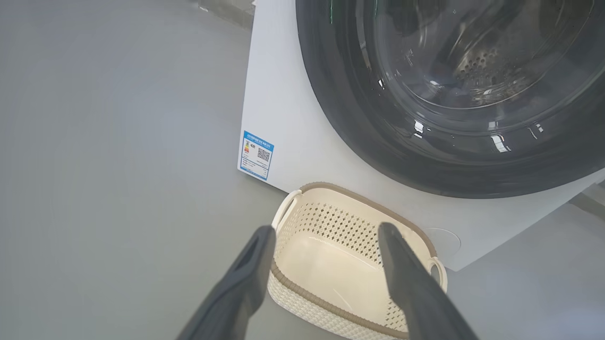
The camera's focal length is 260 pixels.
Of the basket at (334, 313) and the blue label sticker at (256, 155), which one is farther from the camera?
the blue label sticker
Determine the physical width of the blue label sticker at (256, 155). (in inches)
2.6in
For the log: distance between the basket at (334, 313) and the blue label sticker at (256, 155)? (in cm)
33.5cm
